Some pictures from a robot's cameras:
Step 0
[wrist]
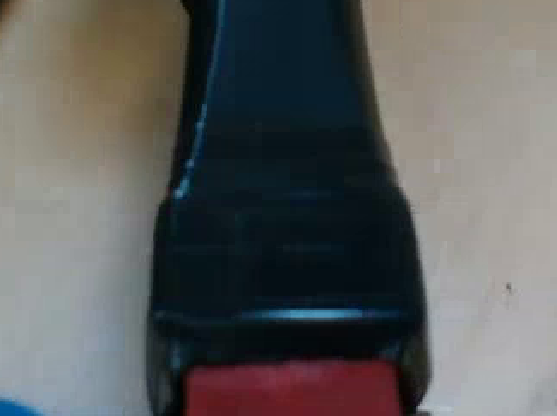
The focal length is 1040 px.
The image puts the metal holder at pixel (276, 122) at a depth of 11.5 cm.
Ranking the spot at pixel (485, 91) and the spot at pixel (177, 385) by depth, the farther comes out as the spot at pixel (485, 91).
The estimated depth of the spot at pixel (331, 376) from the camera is 9.4 cm.
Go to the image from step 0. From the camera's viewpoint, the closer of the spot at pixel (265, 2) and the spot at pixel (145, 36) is the spot at pixel (265, 2).
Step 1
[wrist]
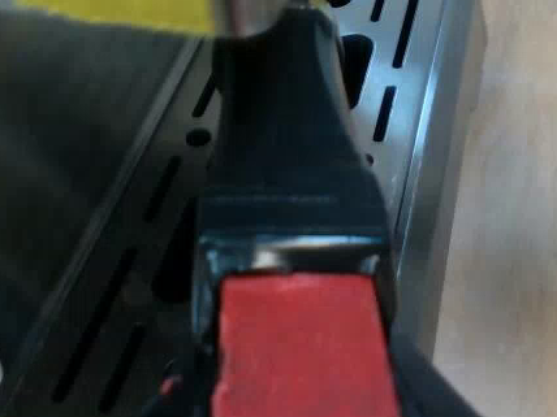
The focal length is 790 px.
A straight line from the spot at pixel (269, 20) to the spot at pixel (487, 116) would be 34.8 cm long.
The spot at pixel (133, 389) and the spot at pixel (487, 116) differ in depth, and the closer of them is the spot at pixel (133, 389).
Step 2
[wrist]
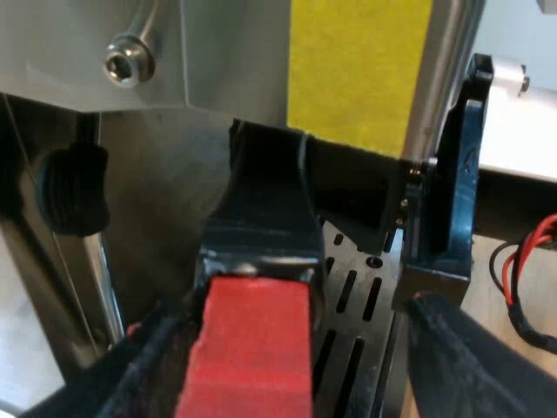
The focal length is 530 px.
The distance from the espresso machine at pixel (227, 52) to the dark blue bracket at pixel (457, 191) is 9.2 cm.
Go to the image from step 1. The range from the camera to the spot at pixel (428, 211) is 30.2 cm.
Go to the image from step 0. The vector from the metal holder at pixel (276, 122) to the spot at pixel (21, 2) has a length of 18.5 cm.
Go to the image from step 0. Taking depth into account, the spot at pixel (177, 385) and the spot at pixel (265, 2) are 5.7 cm apart.
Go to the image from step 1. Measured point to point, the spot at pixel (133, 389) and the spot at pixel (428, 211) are 12.9 cm apart.
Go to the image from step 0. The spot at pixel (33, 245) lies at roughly 24.7 cm from the camera.
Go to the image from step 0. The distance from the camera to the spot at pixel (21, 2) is 28.1 cm.
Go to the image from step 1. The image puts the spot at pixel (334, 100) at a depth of 12.4 cm.
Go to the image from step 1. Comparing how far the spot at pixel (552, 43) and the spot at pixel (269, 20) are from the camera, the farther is the spot at pixel (552, 43).
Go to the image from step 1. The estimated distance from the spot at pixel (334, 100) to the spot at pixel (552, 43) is 37.4 cm.
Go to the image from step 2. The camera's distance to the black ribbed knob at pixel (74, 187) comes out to 16.4 cm.
